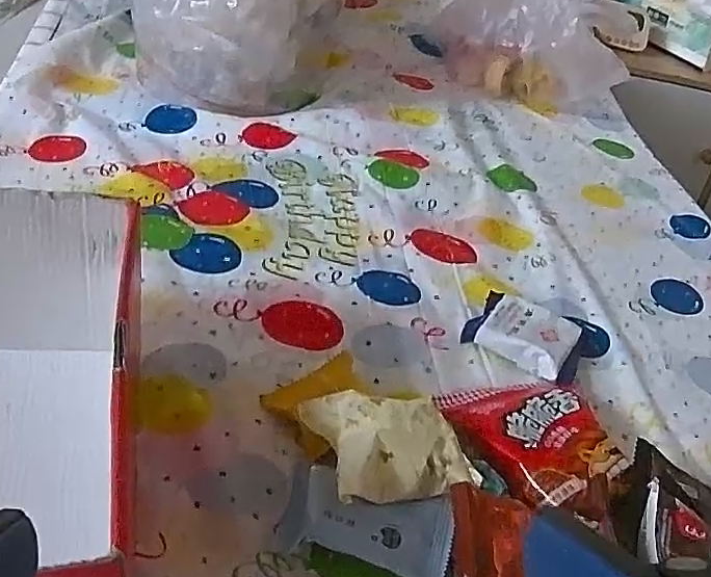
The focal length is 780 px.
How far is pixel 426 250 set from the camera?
577mm

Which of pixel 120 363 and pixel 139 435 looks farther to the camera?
pixel 139 435

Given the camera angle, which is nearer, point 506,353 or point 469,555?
point 469,555

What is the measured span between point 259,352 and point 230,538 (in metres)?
0.133

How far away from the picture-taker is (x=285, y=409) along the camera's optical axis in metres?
0.422

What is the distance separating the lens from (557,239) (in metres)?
0.618

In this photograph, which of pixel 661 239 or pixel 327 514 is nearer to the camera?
pixel 327 514

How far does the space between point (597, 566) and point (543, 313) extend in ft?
1.389

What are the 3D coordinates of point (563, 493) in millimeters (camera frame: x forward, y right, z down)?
(385, 110, 104)

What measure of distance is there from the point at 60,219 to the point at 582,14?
594 millimetres

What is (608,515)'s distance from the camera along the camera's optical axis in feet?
1.230

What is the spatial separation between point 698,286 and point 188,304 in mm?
418

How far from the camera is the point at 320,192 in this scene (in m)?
0.612

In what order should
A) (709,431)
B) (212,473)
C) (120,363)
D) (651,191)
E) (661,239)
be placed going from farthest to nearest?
(651,191)
(661,239)
(709,431)
(212,473)
(120,363)

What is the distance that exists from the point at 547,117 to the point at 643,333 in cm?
34.2

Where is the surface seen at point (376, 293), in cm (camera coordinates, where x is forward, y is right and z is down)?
(52.8, 1.4, 0.3)

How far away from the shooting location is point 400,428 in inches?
14.60

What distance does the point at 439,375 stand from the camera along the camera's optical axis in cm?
47.7

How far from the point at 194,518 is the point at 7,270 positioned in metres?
0.168

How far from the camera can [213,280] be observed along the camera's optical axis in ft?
1.674

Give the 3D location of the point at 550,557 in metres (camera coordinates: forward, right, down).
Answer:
(0.124, 0.034, 0.045)

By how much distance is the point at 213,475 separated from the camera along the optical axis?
387 millimetres

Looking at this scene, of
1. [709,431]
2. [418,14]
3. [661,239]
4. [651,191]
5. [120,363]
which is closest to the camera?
[120,363]
